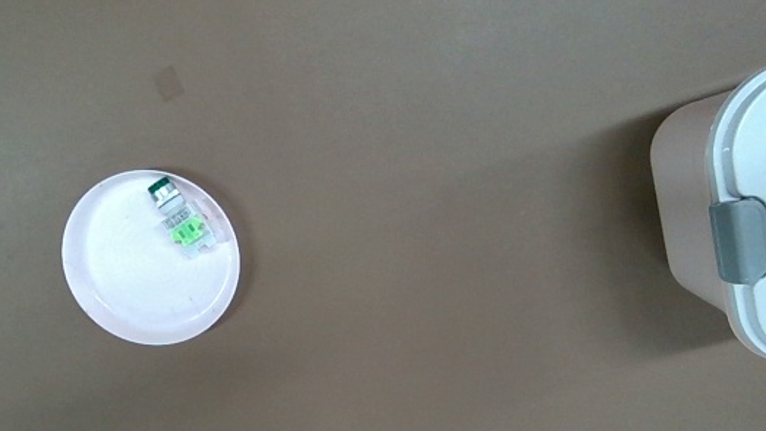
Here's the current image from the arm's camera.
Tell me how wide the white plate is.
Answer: 18.6 centimetres
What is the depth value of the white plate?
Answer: 61.0 centimetres
